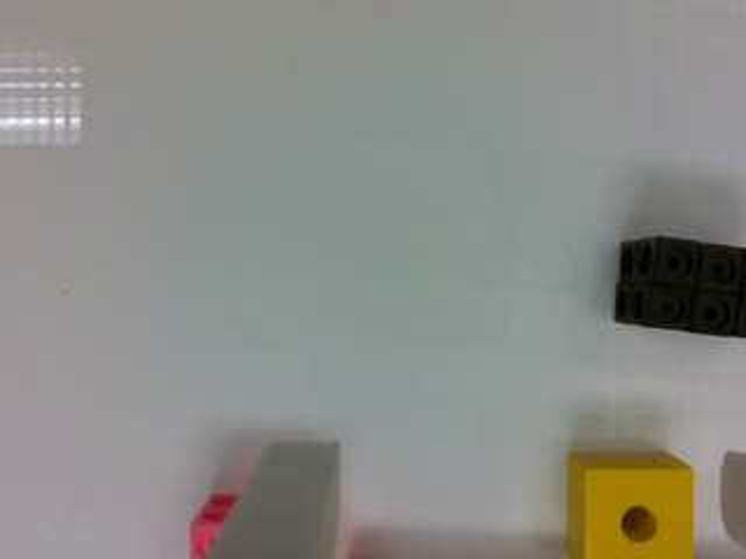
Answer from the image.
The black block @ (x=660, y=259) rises 0.033m from the table.
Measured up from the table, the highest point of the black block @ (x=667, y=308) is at 0.032m.
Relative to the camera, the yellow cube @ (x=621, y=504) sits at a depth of 0.322m.
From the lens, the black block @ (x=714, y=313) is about 0.319m away.
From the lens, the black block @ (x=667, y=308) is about 0.318m away.
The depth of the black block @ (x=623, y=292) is 0.343m.
